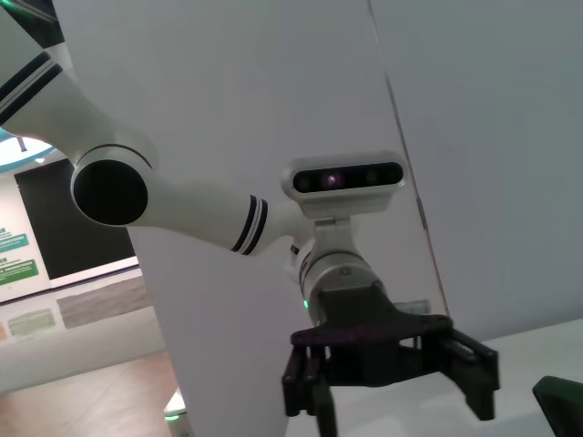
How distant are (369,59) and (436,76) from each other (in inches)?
3.64

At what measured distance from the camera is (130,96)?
0.749 metres

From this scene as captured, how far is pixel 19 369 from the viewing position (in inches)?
174.76

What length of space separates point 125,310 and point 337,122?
4.365 m

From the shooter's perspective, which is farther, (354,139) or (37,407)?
(37,407)

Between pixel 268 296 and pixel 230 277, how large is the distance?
6.1cm

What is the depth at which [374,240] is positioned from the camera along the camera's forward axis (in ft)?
2.541

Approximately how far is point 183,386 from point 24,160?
15.800ft

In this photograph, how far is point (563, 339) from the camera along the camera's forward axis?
0.722m

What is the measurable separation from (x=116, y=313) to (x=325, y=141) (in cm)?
439.6

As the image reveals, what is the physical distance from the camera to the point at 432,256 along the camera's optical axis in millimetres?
779

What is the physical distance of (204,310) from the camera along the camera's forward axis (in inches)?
31.09

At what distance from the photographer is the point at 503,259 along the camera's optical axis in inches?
30.63

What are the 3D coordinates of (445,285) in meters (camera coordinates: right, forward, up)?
(0.210, 0.784, -0.093)

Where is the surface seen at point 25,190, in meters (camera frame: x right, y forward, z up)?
(-2.407, 4.922, 0.259)

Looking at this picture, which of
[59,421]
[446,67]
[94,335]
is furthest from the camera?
[94,335]

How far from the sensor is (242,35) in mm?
734

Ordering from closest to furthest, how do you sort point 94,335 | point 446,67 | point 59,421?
point 446,67
point 59,421
point 94,335

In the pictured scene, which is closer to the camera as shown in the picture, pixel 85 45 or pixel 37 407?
pixel 85 45

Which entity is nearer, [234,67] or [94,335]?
[234,67]

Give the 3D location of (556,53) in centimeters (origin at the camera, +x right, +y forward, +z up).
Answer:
(34.0, 73.2, 21.9)

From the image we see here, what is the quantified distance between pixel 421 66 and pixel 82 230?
4.696 m

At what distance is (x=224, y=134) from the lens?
75.3cm
